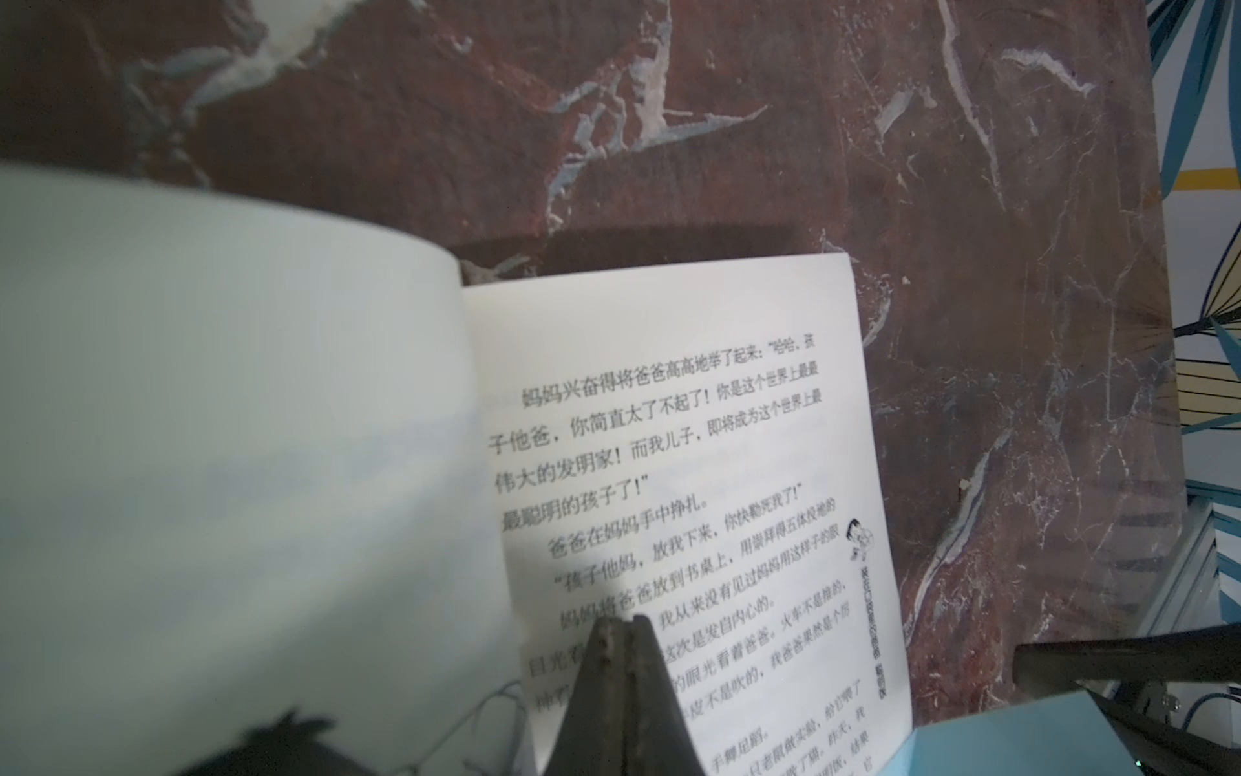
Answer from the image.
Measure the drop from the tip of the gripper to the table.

about 26 millimeters

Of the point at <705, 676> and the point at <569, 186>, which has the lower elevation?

the point at <569, 186>

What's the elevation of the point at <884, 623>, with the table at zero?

about 22 millimeters

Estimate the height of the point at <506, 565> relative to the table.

about 19 millimeters

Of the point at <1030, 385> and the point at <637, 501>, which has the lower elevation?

the point at <1030, 385>

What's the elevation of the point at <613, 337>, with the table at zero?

about 21 millimeters

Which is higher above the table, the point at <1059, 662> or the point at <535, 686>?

the point at <1059, 662>

